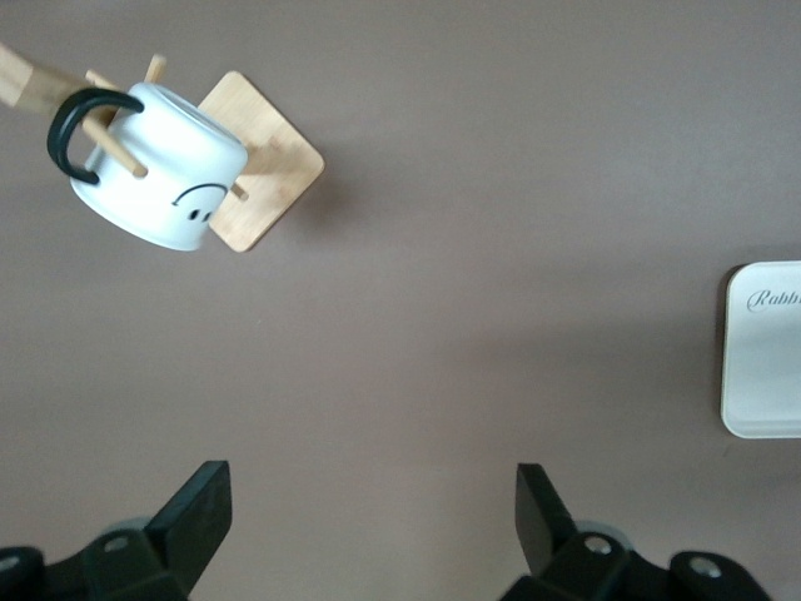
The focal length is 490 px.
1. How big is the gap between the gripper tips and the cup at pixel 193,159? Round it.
26 cm.
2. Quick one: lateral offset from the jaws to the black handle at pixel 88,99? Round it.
Left: 18 cm.
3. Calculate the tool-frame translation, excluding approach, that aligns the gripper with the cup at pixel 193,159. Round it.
Left: 13 cm and up: 15 cm.
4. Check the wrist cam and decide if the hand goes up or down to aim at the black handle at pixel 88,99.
Up.
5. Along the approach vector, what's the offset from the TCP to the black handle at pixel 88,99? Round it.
15 cm.
